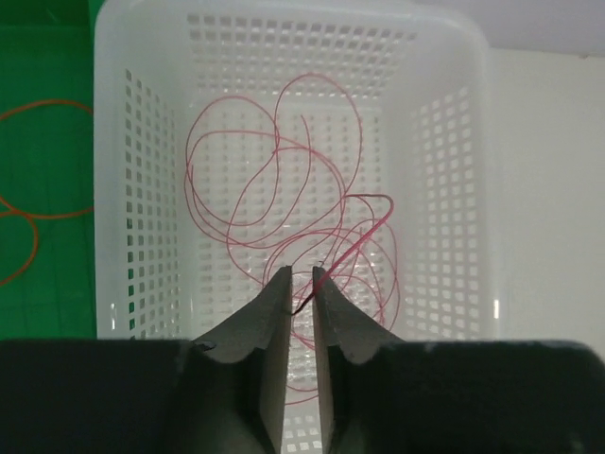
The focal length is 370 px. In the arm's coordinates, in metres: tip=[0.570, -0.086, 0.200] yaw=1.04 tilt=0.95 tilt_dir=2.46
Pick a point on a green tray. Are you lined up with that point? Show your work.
Green tray: at (44, 33)
Going straight down, the gripper lands at: (251, 266)
Gap right in the image ≈ -0.169 m
Gap up in the image ≈ 0.194 m
Image right, in the arm's axes = (cos(yaw), sin(yaw)) = (cos(1.04), sin(1.04)) = (0.506, 0.862)
Image up, in the arm's axes = (-sin(yaw), cos(yaw)) = (-0.862, 0.506)
Move = gap right × image right + gap up × image up = -0.169 × (0.506, 0.862) + 0.194 × (-0.862, 0.506) = (-0.253, -0.048) m
New position = tip + move = (0.570, -0.086) + (-0.253, -0.048) = (0.317, -0.134) m
Distance to move = √((-0.253)² + (-0.048)²) = 0.258 m
Lined up (within 0.02 m)? 0.258 ≥ 0.02, so no
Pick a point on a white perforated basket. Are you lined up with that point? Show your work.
White perforated basket: at (408, 61)
Going straight down, the gripper lands at: (251, 266)
Gap right in the image ≈ 0.121 m
Gap up in the image ≈ 0.166 m
Image right, in the arm's axes = (cos(yaw), sin(yaw)) = (cos(1.04), sin(1.04)) = (0.506, 0.862)
Image up, in the arm's axes = (-sin(yaw), cos(yaw)) = (-0.862, 0.506)
Move = gap right × image right + gap up × image up = 0.121 × (0.506, 0.862) + 0.166 × (-0.862, 0.506) = (-0.082, 0.188) m
New position = tip + move = (0.570, -0.086) + (-0.082, 0.188) = (0.488, 0.102) m
Distance to move = √((-0.082)² + 0.188²) = 0.205 m
Lined up (within 0.02 m)? 0.205 ≥ 0.02, so no
